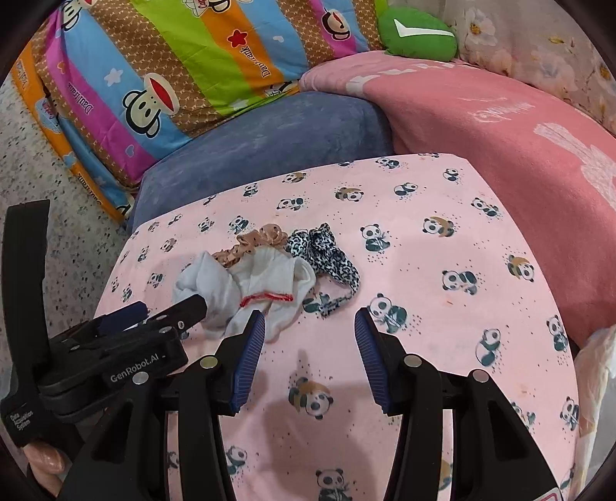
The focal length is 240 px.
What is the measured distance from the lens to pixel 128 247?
0.398 metres

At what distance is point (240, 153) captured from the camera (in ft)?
1.604

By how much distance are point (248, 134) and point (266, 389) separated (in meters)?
0.608

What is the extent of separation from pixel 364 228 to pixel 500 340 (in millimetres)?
173

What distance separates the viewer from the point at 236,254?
204 millimetres

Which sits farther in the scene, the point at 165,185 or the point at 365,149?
the point at 365,149

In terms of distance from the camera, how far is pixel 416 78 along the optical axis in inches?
17.21

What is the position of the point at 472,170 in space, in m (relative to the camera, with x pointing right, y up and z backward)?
(0.232, 0.127, -0.265)

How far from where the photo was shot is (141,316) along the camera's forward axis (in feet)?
0.574

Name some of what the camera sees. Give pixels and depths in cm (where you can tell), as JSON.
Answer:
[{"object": "pale blue sock", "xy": [203, 281], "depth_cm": 18.8}, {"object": "red hem", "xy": [269, 296], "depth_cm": 19.2}, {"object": "leopard-print band", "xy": [327, 251]}, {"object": "pink panda-print cover", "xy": [442, 269], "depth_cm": 19.3}, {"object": "blue-grey cushion", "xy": [269, 127], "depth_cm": 56.0}, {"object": "green plush", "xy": [414, 38]}]

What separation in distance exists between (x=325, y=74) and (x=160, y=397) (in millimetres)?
897

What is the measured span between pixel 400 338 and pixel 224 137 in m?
0.693

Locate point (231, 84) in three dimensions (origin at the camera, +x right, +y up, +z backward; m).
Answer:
(-0.260, 0.581, -0.608)

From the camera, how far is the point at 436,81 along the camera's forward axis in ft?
1.317

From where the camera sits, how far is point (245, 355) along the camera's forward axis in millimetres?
86

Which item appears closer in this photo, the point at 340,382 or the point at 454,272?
the point at 340,382

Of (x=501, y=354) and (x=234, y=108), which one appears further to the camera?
(x=234, y=108)

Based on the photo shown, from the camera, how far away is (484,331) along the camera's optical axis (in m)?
0.148
